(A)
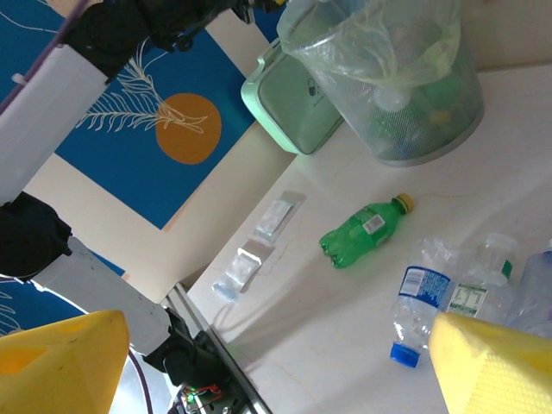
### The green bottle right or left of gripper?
right

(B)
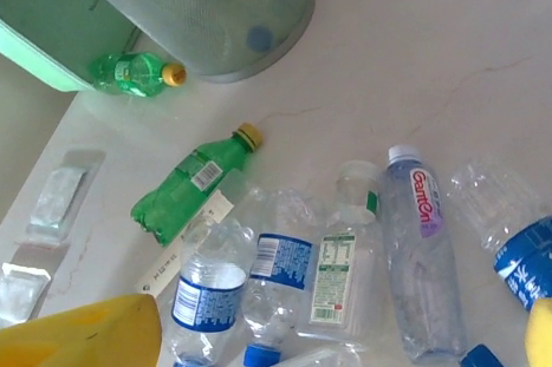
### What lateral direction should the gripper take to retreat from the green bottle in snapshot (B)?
right

